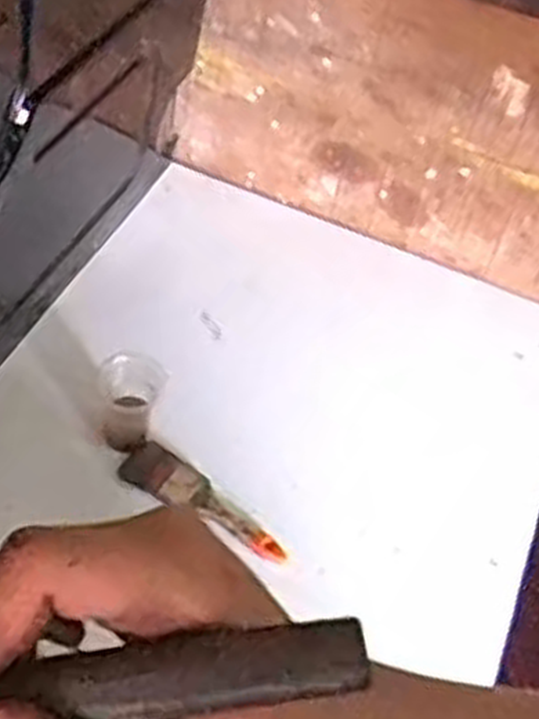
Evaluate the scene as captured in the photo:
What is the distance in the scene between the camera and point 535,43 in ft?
3.300

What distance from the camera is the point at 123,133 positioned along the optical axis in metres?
1.253

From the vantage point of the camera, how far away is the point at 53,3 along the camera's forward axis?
45.28 inches

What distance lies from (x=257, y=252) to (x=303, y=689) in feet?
3.417

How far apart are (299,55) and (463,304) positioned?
36.1 centimetres

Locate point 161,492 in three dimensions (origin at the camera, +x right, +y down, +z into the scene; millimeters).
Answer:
(-104, 126, 990)

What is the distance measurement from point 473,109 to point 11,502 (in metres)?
0.629

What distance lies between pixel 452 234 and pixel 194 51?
0.378m

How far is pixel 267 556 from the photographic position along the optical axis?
981mm

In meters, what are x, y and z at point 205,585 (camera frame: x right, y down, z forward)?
(-0.018, 0.060, 0.283)

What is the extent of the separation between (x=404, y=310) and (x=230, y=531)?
1.384ft

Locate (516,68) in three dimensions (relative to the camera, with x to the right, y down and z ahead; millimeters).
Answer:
(252, -298, 1039)

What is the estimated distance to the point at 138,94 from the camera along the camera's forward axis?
1231 millimetres

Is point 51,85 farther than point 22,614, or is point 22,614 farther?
point 51,85

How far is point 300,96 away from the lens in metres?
1.178

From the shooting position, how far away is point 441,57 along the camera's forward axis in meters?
1.059

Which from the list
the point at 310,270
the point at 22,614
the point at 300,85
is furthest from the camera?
the point at 310,270

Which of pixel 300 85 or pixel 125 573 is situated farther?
pixel 300 85

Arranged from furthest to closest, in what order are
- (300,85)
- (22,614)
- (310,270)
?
(310,270)
(300,85)
(22,614)

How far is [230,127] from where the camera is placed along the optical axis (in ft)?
4.083

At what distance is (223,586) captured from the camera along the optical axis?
0.287 m

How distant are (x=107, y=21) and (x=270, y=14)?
0.665 feet
